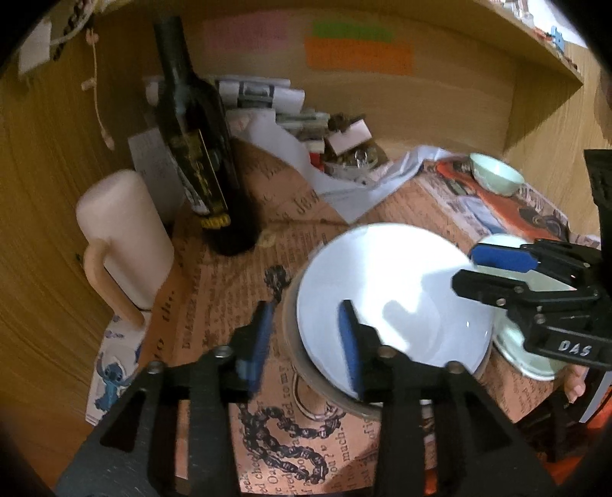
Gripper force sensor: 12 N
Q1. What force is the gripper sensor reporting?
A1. 12 N

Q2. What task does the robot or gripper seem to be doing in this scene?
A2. It seems to be picking up or placing dishes on a paper-covered surface.

Q3. Would you say the grey bowl at (306, 367) or the pale pink mug at (122, 237) is farther from the camera?
A3. The pale pink mug is further.

Q4. Tell me how far into the scene point (438, 304) sits, measured from the camera.
A4. The camera is 6.1 inches from point (438, 304).

Q5. Point (318, 276) — depth?
A5. About 6.0 inches.

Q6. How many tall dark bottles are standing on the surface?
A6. One

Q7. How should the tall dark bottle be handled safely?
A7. Grip it firmly around the body and keep it upright, since it could tip over and break.

